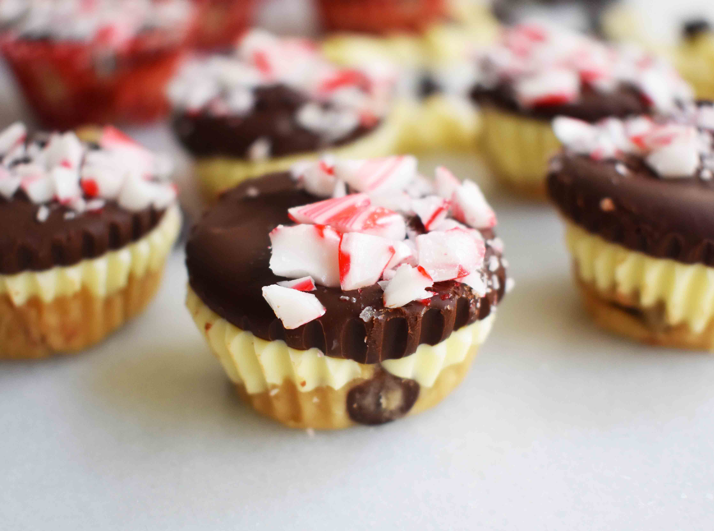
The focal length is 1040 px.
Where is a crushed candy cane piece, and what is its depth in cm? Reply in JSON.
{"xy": [378, 173], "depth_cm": 15.6}
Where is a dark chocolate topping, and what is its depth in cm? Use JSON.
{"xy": [340, 325], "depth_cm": 13.6}
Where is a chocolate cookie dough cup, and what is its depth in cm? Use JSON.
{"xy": [335, 322], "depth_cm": 13.6}
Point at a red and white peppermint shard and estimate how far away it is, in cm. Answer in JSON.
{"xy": [352, 216], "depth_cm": 14.4}
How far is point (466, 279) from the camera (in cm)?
14.1
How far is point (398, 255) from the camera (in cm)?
13.9
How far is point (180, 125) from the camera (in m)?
0.207
